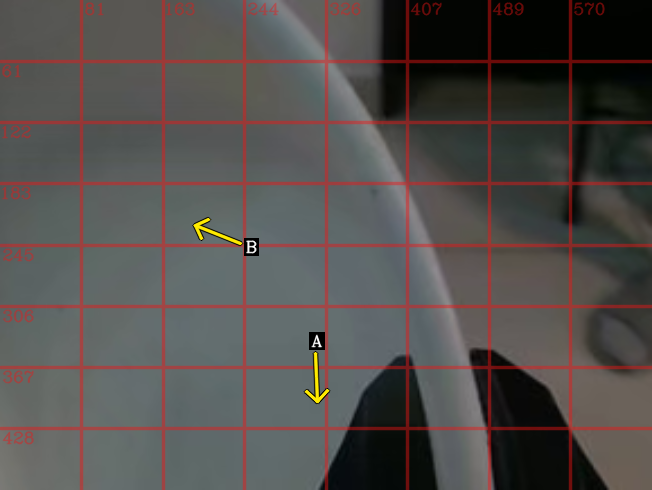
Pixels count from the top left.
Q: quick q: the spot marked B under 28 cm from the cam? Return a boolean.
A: true
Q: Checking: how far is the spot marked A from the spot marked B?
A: approx. 3.1 cm
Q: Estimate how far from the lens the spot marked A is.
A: approx. 10.9 cm
